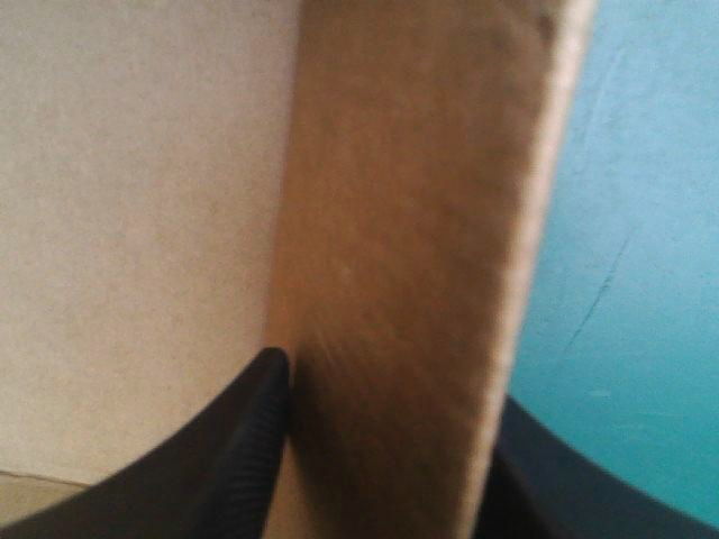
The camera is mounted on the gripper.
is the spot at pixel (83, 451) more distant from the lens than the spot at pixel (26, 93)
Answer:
yes
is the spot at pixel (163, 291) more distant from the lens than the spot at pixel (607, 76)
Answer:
yes
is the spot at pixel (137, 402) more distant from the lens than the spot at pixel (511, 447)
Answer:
yes
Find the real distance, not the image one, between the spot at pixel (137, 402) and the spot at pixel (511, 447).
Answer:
The spot at pixel (137, 402) and the spot at pixel (511, 447) are 5.8 in apart.
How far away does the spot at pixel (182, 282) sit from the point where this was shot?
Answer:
The camera sees the spot at pixel (182, 282) at a depth of 6.9 in.
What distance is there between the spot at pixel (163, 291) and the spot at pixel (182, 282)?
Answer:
The spot at pixel (163, 291) and the spot at pixel (182, 282) sit about 0.3 in from each other.
